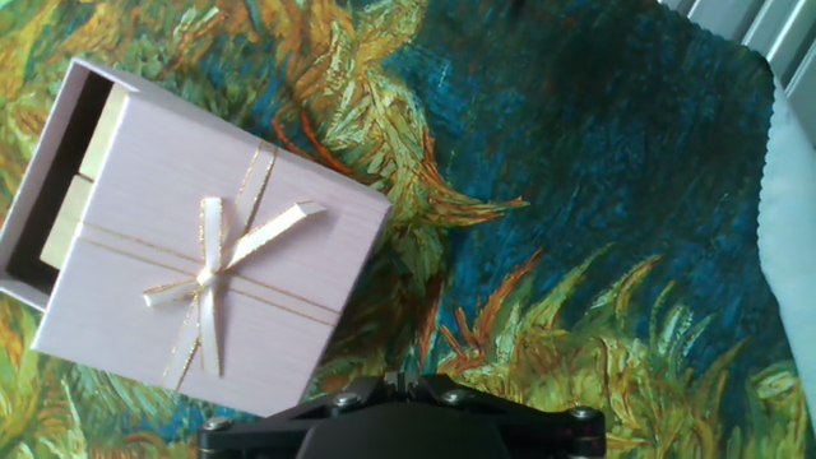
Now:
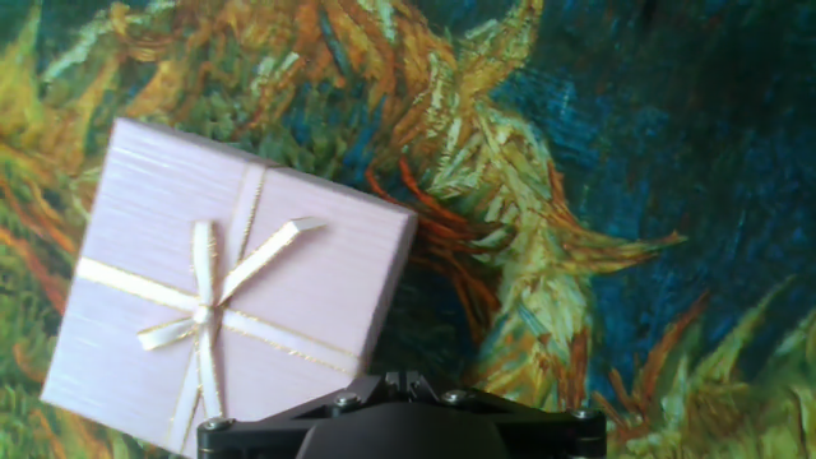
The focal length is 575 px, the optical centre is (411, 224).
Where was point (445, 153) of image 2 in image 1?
[338, 110]
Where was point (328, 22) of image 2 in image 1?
out of view
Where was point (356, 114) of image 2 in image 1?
[266, 67]
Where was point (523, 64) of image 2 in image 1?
[410, 39]
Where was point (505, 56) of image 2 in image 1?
[396, 31]
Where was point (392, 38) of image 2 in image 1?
[301, 4]
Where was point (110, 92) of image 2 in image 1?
[49, 27]
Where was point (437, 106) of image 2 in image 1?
[335, 68]
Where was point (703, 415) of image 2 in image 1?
[528, 353]
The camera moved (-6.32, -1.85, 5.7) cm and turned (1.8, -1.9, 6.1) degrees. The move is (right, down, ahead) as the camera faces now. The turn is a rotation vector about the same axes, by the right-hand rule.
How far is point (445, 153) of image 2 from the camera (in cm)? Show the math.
In image 1: (338, 110)
Lens distortion: small
With the camera's turn undone = (338, 110) rotated by (-1.8, 1.9, -6.1) degrees = (347, 136)
Parallax in x = 347 − 445 = -98 px
Pixels from centre = 347 − 411 = -64 px
Depth = (focal length × move right − pixels from centre × move ahead) / parallax = (575 × (-6.32) − (-64) × 5.7) / (-98) = (-3634 − (-364.8)) / (-98) = -3269.2 / (-98) = 33.4 cm
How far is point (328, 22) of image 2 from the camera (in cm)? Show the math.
In image 1: out of view, so can't triangulate
Depth ≈ 33.6 cm
